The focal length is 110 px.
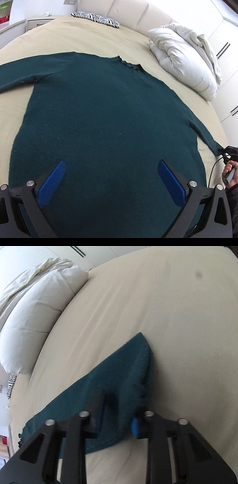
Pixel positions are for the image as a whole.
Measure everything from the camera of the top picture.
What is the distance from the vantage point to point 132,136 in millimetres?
200

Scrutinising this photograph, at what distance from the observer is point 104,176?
0.14 m

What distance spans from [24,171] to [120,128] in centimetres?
16.8

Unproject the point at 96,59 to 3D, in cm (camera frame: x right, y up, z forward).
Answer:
(-6.6, 18.5, 30.6)

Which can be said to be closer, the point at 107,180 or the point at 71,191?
the point at 71,191

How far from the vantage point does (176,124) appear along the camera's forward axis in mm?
298

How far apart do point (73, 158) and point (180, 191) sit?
131mm

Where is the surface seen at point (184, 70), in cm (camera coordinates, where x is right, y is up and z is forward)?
(36.4, 27.3, 50.4)

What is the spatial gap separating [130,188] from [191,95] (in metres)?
0.65

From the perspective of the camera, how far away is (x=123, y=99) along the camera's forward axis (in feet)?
0.81

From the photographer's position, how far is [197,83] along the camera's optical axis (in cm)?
56.2

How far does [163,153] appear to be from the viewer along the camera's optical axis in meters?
0.21

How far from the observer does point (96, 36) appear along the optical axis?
0.48 m

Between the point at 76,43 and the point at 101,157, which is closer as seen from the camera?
the point at 101,157

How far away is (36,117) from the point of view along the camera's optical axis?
0.14 meters

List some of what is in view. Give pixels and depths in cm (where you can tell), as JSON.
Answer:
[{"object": "beige bed", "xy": [1, 143]}, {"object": "zebra pillow", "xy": [96, 17]}, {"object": "dark green sweater", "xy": [107, 124], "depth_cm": 19.3}, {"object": "white duvet", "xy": [184, 62], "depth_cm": 47.9}]

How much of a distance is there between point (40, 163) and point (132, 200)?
13.3 cm

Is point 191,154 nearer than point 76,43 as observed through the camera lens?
Yes
